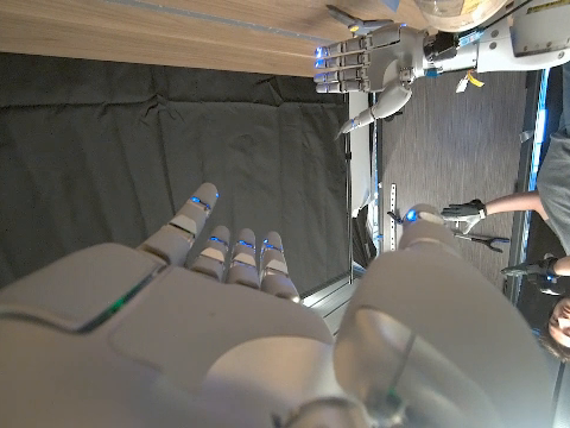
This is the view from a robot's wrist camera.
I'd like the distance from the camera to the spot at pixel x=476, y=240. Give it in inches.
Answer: 73.1 in
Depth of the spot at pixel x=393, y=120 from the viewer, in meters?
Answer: 2.087 m
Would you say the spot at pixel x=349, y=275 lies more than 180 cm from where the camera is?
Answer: No
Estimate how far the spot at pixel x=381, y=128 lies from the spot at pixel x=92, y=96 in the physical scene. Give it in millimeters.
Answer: 2013 mm
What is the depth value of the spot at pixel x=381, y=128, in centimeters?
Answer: 217.1 cm
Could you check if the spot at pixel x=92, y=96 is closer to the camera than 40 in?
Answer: Yes
